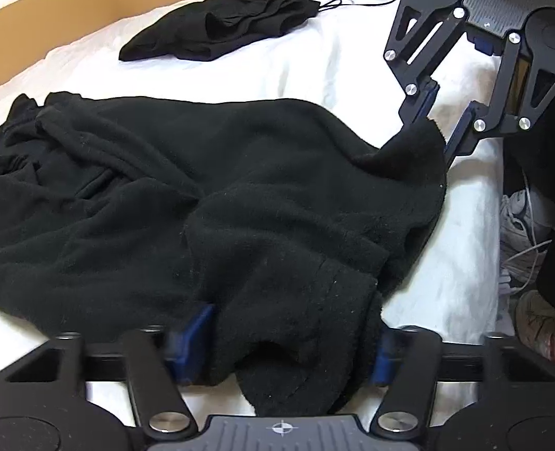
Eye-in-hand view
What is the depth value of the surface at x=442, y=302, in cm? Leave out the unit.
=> 15.7
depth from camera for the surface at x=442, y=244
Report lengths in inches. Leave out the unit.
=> 7.1
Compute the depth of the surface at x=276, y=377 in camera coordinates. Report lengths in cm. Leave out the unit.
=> 12.7
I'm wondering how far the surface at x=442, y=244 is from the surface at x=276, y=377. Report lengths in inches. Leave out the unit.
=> 4.2
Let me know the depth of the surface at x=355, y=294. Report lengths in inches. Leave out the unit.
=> 5.1
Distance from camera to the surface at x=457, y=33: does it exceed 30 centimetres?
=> nope
